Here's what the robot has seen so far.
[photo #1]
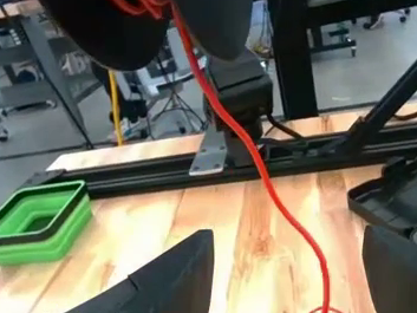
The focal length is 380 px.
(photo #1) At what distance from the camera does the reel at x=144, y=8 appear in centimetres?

11.3 cm

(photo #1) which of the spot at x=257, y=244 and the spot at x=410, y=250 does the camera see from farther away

the spot at x=257, y=244

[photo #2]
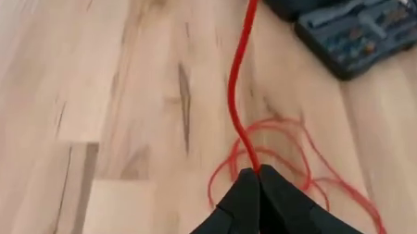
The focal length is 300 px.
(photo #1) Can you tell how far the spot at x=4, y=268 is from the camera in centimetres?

50.8 cm

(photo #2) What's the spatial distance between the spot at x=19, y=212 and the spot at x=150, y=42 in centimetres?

18.4 cm

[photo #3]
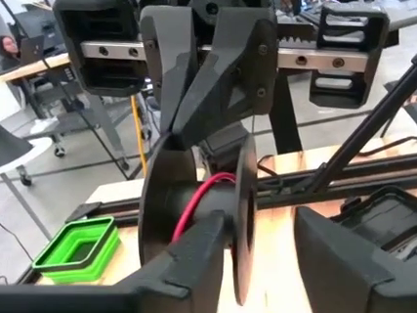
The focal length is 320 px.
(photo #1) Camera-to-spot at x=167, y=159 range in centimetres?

62.8 cm

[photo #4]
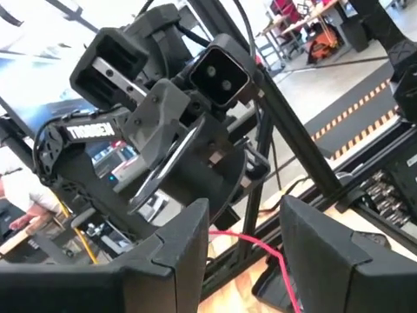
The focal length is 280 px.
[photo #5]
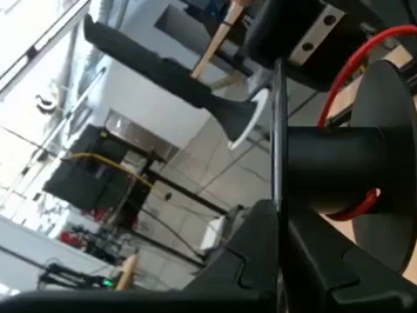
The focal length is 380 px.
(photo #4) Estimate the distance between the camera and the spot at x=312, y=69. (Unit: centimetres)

466.7 cm

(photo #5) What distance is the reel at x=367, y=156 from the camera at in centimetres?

11.4 cm

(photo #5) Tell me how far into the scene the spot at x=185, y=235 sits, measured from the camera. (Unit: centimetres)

369.1 cm

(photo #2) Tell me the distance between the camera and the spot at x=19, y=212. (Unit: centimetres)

21.2 cm

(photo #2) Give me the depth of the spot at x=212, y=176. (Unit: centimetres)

23.9 cm

